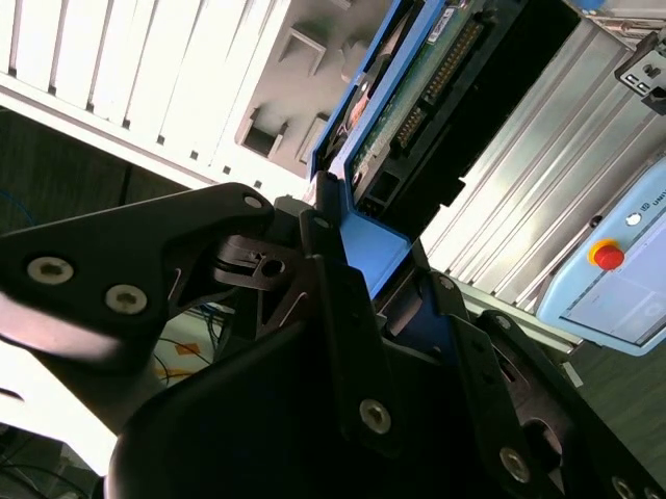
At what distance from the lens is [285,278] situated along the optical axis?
0.371 feet

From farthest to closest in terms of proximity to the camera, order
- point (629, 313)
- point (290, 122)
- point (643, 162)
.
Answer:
1. point (629, 313)
2. point (643, 162)
3. point (290, 122)

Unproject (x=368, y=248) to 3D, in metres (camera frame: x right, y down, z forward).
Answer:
(0.012, 0.001, 0.137)

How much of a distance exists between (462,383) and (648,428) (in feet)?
8.530

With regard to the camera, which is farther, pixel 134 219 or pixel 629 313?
pixel 629 313

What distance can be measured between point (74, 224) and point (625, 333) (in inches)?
27.45

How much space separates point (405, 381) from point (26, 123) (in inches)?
62.25

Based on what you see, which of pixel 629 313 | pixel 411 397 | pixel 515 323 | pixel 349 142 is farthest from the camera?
pixel 629 313

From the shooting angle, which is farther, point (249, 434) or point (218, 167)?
point (218, 167)

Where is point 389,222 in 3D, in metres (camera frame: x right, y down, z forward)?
(0.019, -0.008, 0.139)

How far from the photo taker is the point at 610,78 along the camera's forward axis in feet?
1.422

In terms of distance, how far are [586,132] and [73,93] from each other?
0.571 meters

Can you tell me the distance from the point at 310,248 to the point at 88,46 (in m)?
0.448

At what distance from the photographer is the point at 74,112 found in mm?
450

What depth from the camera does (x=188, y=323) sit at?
1469mm

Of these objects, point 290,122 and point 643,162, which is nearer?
point 290,122

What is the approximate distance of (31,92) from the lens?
0.438 meters

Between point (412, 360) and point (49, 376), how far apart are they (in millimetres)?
69

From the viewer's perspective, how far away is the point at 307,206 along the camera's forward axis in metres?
0.132

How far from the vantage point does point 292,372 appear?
0.247 ft

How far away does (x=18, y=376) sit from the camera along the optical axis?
0.068m

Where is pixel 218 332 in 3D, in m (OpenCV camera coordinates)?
(-0.407, 0.303, 1.465)

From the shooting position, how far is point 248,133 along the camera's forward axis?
0.437 meters
